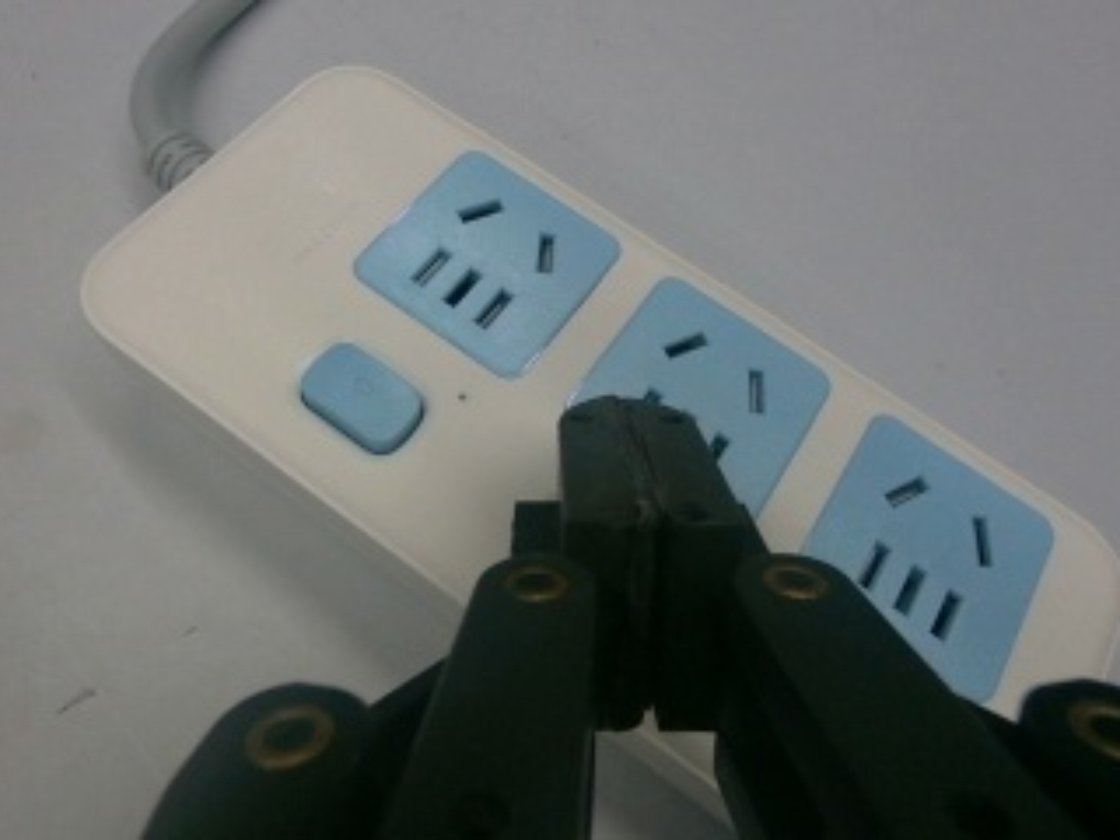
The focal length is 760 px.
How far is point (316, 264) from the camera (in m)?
0.124
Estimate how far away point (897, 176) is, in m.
0.186
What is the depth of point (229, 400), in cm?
11.3
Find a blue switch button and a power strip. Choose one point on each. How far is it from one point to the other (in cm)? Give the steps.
Blue switch button: pixel (358, 393), depth ≈ 11.4 cm
Power strip: pixel (376, 292), depth ≈ 12.3 cm
Offset in the image plane ≈ 1.7 cm
Depth offset = 12.3 - 11.4 = 0.9 cm
Total distance = sqrt(offset in the image plane^2 + depth offset^2) = sqrt(1.7^2 + 0.9^2) = 1.9 cm
